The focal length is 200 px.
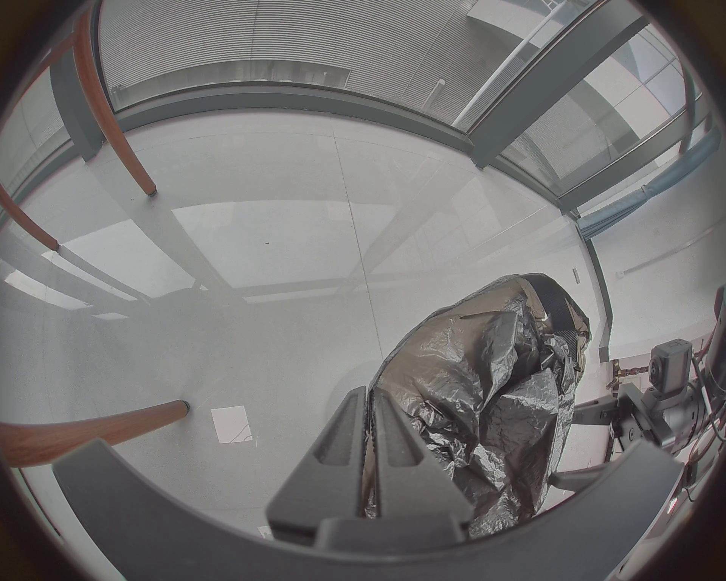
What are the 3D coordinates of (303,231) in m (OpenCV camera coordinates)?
(-0.112, -0.111, 0.356)

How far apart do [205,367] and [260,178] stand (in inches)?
14.79

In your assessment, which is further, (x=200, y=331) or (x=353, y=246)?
(x=353, y=246)

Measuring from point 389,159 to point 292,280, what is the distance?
0.459 metres

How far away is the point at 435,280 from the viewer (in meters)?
0.431

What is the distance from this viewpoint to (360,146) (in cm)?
48.8

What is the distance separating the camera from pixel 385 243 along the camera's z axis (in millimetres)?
411

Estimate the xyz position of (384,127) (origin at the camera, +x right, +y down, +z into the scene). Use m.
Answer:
(0.077, -0.573, 0.567)

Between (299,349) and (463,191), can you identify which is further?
(463,191)

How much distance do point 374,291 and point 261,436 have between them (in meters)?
0.315

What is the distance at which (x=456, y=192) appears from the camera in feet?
1.889

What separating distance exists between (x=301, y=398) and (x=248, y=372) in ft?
0.298

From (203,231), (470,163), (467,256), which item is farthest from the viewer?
(470,163)

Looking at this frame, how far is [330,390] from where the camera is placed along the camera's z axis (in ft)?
0.966

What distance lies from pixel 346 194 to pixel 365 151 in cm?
19.6

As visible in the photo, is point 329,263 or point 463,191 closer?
point 329,263

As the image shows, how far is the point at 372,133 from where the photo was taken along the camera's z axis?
20.87 inches

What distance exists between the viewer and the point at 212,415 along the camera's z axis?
0.221 m

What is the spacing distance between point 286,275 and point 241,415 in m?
0.237

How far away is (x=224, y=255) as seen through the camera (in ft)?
0.962

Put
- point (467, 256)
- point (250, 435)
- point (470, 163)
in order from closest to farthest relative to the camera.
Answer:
1. point (250, 435)
2. point (467, 256)
3. point (470, 163)

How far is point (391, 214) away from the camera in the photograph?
0.444 metres

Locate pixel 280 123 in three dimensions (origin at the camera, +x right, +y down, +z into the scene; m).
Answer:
(-0.233, -0.469, 0.422)
